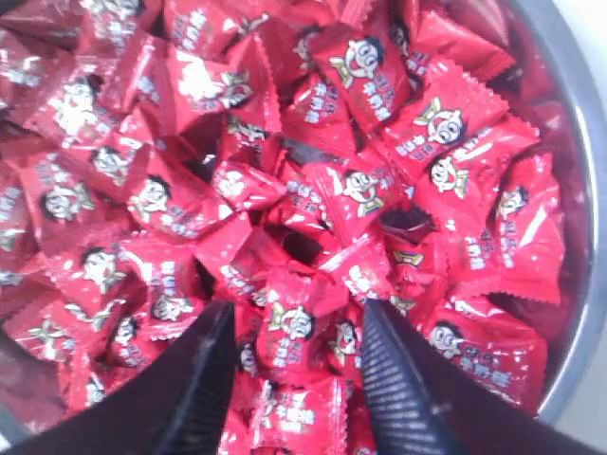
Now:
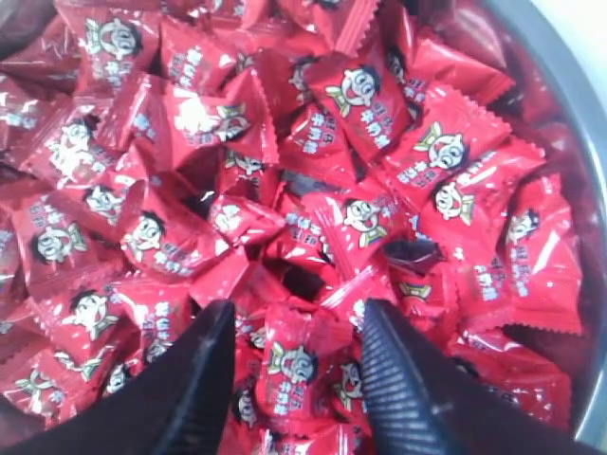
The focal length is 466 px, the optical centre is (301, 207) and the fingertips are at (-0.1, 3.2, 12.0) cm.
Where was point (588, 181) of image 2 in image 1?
[577, 162]
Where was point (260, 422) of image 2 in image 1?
[260, 373]
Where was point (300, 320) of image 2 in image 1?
[299, 283]
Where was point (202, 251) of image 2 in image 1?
[206, 215]
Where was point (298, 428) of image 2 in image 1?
[295, 379]
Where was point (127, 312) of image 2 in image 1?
[134, 269]
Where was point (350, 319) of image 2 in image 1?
[346, 283]
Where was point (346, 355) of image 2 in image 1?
[341, 316]
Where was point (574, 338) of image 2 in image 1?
[553, 307]
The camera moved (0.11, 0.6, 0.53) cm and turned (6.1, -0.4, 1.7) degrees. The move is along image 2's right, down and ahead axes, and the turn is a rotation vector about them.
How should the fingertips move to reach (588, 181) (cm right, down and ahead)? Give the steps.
In image 1: (577, 162)
Lens distortion: small
Without the rotation = (577, 162) rotated by (-6.1, 0.4, -1.7) degrees = (579, 203)
Shift in y = 203 - 181 = 22 px
Pixels from centre = 203 - 207 = -4 px
Depth = (focal length * move down - pixels from centre * move ahead) / shift = (466 * 0.6 - (-4) * 0.53) / 22 = (279.6 - (-2.12)) / 22 = 281.72 / 22 = 12.8 cm
Right of the camera = (x - centre x) * depth / focal length = (588 - 301) * 12.8 / 466 = 7.9 cm
Down from the camera = (y - centre y) * depth / focal length = (181 - 207) * 12.8 / 466 = -0.7 cm
From the fingertips = (right, down, depth) - fingertips = (7.9, -0.7, 12.8) - (-0.1, 3.2, 12.0) = (8.0, -3.9, 0.8) cm
Between the fingers? no
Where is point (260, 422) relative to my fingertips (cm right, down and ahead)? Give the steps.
In image 1: (260, 373)
Lens distortion: small, but there's too little parallax to triangulate reliably
Estimated depth ~ 14.2 cm
Right of the camera = (x - centre x) * depth / focal length = (260 - 301) * 14.2 / 466 = -1.2 cm
Down from the camera = (y - centre y) * depth / focal length = (422 - 207) * 14.2 / 466 = 6.6 cm
From the fingertips = (right, down, depth) - fingertips = (-1.2, 6.6, 14.2) - (-0.1, 3.2, 12.0) = (-1.1, 3.4, 2.2) cm
Between the fingers? no
